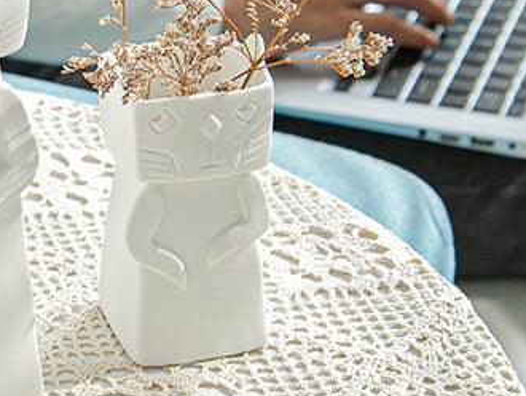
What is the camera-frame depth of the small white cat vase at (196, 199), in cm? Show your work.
Opposite edges: (184, 97), (182, 365)
True size parallel to the image plane ≈ 15.6 cm
Apparent size = sqrt((184 - 182)^2 + (365 - 97)^2) = 268 px
Focal length ≈ 3130 px
Distance from the camera = focal length * true size / apparent size = 3130 * 15.6 / 268 = 182.2 cm
